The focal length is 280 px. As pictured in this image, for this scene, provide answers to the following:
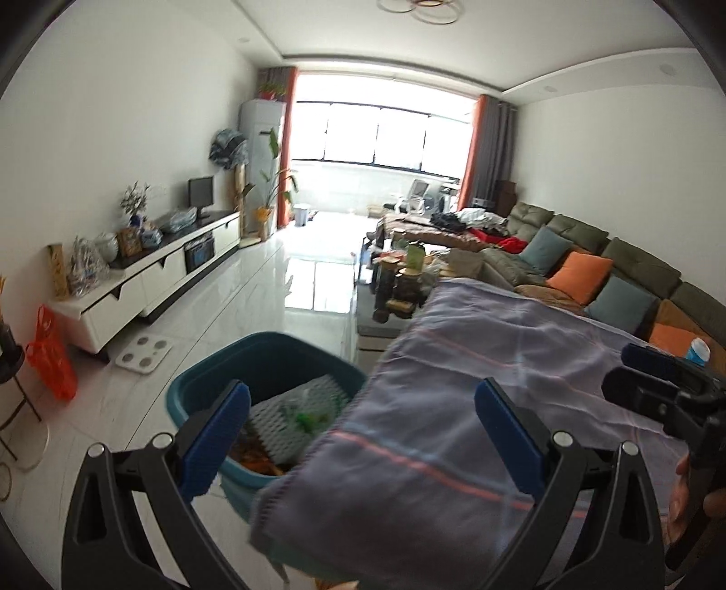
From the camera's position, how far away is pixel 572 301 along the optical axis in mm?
1448

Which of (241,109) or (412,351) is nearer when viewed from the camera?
(412,351)

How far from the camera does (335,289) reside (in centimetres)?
213.9

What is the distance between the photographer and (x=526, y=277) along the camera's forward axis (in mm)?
1708

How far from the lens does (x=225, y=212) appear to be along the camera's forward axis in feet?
8.184

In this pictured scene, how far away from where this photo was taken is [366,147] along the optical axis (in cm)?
432.3

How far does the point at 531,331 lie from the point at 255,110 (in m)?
3.459

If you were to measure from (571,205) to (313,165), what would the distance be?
395.8cm

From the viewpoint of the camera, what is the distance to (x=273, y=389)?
369 millimetres

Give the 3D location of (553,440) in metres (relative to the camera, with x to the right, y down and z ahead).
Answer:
(0.056, 0.041, 0.061)

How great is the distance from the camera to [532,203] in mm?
2758

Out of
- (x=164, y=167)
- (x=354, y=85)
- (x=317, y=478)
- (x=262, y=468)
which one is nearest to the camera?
(x=317, y=478)

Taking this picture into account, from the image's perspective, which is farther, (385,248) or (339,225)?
(339,225)

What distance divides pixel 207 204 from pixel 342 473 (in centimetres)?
280.2

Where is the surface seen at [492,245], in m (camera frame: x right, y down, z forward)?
(1.180, -0.520, 2.355)

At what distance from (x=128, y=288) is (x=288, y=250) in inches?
73.43

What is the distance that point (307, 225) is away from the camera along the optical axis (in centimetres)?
392.3

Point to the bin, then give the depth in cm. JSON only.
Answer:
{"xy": [213, 385], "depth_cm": 30.7}
